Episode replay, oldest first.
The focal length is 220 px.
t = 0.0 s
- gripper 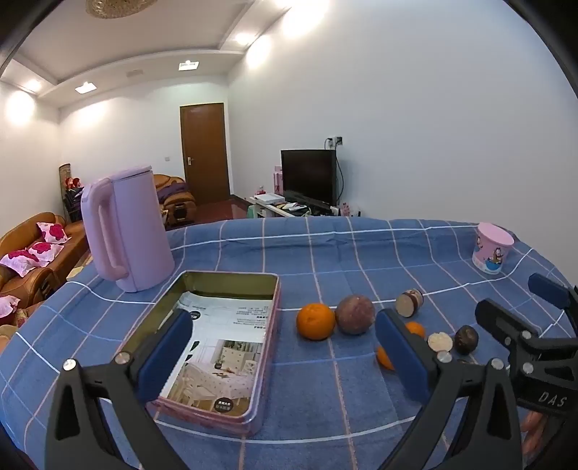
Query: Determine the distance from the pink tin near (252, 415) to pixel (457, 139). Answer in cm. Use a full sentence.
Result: The straight-line distance between the pink tin near (252, 415) and pixel (457, 139) is 132.3 centimetres.
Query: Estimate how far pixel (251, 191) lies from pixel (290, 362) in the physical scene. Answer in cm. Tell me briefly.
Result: distance from pixel (290, 362) to pixel (251, 191) is roughly 341.2 centimetres
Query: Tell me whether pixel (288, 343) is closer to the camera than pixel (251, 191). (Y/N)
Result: Y
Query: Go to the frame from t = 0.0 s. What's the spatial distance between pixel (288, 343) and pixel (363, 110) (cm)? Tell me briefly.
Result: Pixel (288, 343) and pixel (363, 110) are 159.0 centimetres apart.
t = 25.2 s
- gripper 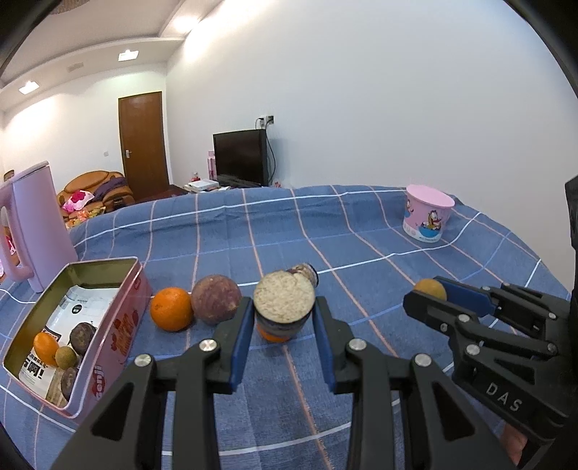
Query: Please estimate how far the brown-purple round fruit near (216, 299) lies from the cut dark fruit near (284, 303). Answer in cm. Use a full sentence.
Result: The 3D distance between the brown-purple round fruit near (216, 299) and the cut dark fruit near (284, 303) comes to 9.6 centimetres.
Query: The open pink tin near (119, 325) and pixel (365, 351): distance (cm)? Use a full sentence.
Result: Going straight from the open pink tin near (119, 325) to pixel (365, 351) covers 20.3 centimetres.
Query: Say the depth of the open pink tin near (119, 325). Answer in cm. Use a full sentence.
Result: From where the picture was taken, the open pink tin near (119, 325) is about 15.4 centimetres away.
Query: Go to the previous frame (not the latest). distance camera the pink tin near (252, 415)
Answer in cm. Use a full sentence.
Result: The z-distance from the camera to the pink tin near (252, 415) is 12.8 centimetres.
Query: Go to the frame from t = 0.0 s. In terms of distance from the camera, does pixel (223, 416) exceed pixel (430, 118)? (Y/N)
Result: N
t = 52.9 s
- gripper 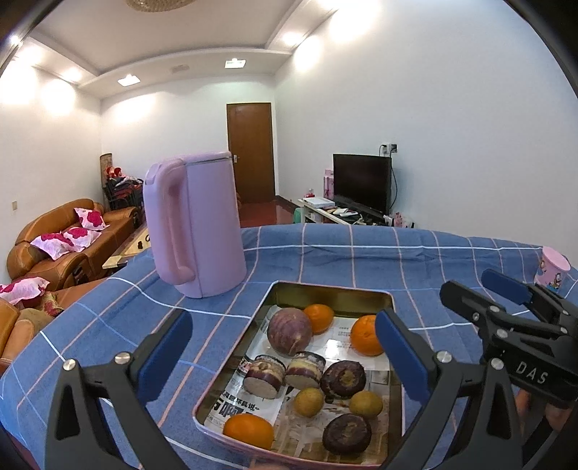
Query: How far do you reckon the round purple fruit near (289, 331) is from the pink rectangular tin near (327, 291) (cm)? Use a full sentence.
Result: The segment joining the round purple fruit near (289, 331) and the pink rectangular tin near (327, 291) has a length of 8.2 centimetres.
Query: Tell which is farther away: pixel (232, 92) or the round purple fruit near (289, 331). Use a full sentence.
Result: Depth comparison of pixel (232, 92) and the round purple fruit near (289, 331): the farther is pixel (232, 92).
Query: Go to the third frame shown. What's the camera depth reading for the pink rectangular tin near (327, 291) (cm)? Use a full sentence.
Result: The estimated depth of the pink rectangular tin near (327, 291) from the camera is 25.9 centimetres.
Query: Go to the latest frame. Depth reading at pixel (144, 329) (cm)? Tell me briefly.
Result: Measured from the camera, pixel (144, 329) is 24.4 centimetres away.
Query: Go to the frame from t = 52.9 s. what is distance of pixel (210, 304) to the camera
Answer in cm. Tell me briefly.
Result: The range from the camera to pixel (210, 304) is 30.8 centimetres.
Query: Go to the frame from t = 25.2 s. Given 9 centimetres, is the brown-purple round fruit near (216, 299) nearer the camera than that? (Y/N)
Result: N
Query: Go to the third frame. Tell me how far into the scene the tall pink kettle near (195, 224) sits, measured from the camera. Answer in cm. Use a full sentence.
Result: Along the camera's viewing axis, the tall pink kettle near (195, 224) is 28.2 centimetres out.
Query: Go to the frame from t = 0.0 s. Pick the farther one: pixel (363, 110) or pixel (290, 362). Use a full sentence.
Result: Out of pixel (363, 110) and pixel (290, 362), the one further from the camera is pixel (363, 110).
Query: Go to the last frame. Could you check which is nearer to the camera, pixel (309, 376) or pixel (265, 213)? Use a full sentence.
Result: From the camera's viewpoint, the closer of pixel (309, 376) and pixel (265, 213) is pixel (309, 376).
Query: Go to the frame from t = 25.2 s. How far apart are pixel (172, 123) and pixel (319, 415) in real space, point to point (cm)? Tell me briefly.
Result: Between pixel (172, 123) and pixel (319, 415), the distance is 420.9 centimetres.
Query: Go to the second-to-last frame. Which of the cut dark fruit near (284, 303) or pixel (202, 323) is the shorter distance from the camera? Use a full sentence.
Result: Depth-wise, of the cut dark fruit near (284, 303) and pixel (202, 323), the nearer is the cut dark fruit near (284, 303).
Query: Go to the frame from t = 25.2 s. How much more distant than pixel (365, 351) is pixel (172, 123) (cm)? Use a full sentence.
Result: The depth offset of pixel (172, 123) relative to pixel (365, 351) is 300.2 centimetres.
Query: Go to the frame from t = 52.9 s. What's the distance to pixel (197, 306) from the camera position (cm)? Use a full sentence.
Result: The estimated depth of pixel (197, 306) from the camera is 30.1 centimetres.
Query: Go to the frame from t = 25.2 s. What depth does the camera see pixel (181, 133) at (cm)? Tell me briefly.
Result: Pixel (181, 133) lies at roughly 288.2 centimetres from the camera.
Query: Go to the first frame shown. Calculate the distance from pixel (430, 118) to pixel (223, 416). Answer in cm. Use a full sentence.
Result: Taking depth into account, pixel (430, 118) and pixel (223, 416) are 142.0 centimetres apart.
